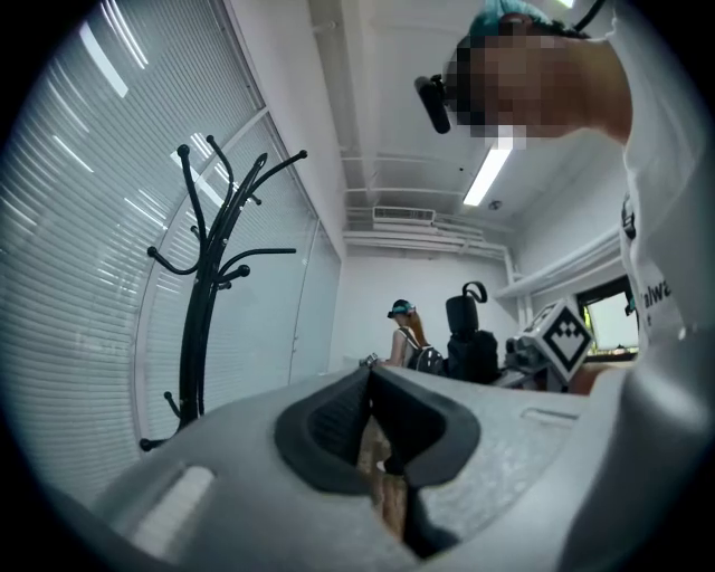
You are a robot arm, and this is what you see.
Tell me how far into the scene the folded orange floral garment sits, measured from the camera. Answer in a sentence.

This image doesn't seem to have a folded orange floral garment in it.

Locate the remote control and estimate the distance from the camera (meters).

I don't see any remote control in this image.

